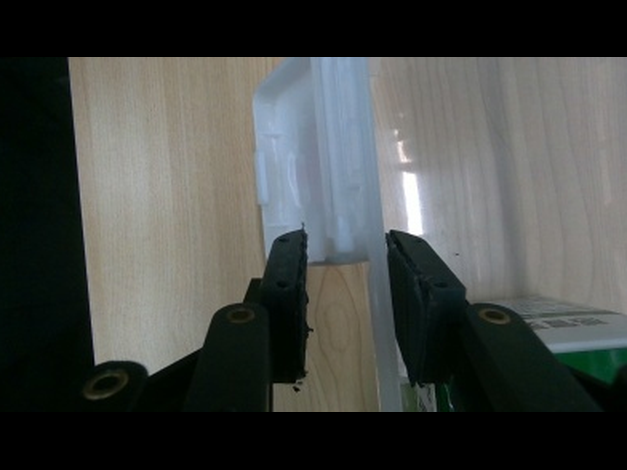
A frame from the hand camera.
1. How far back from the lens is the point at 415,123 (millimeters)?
180 millimeters
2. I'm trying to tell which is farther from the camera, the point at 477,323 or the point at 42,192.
the point at 42,192
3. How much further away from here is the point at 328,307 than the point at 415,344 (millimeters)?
101 millimeters
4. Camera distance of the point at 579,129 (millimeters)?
175 millimeters
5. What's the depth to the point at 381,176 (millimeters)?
180 millimeters
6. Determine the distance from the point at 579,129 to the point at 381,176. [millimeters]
104 millimeters
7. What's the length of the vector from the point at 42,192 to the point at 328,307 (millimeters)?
212 millimeters
